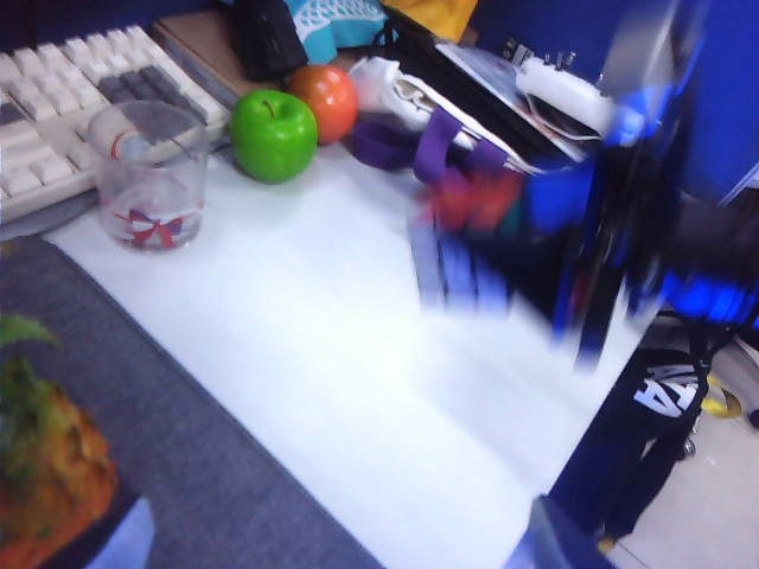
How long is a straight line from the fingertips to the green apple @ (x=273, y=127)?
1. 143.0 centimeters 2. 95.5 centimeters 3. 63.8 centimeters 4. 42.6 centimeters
4.
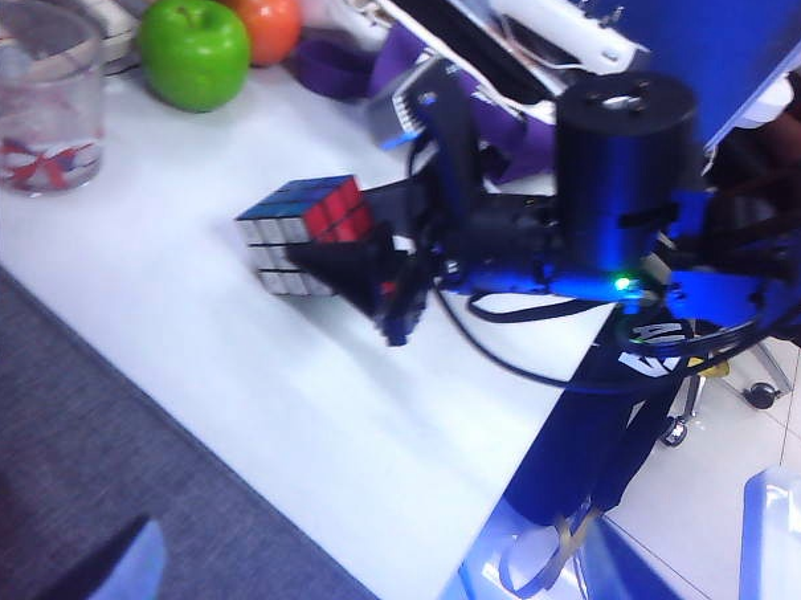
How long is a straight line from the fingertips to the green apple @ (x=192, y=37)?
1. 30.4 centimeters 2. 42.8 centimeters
2.
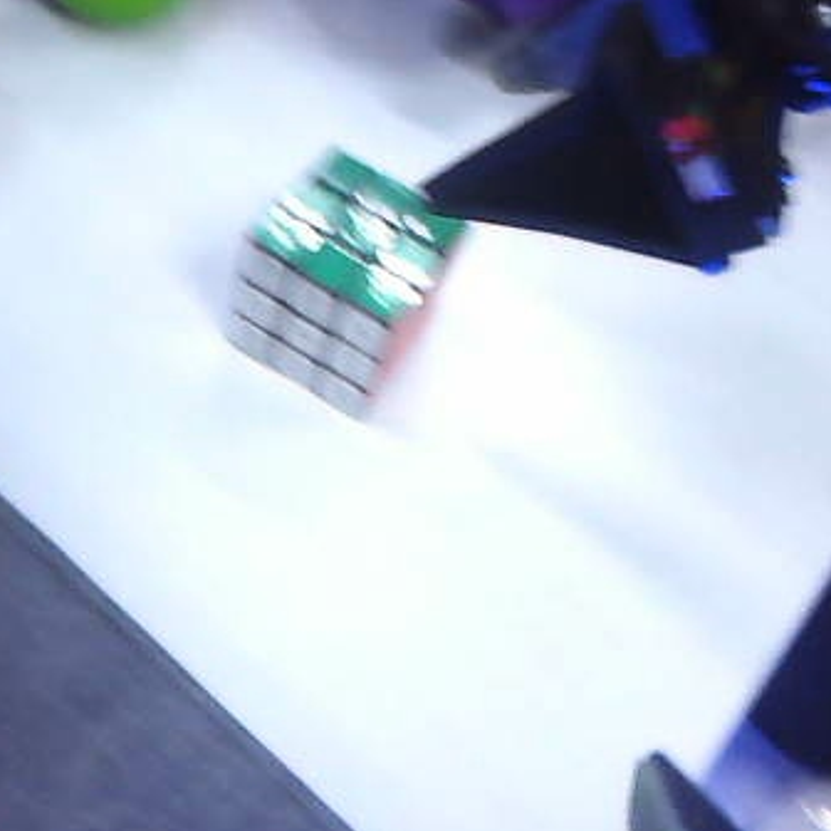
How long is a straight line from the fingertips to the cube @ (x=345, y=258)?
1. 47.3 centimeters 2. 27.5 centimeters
2.
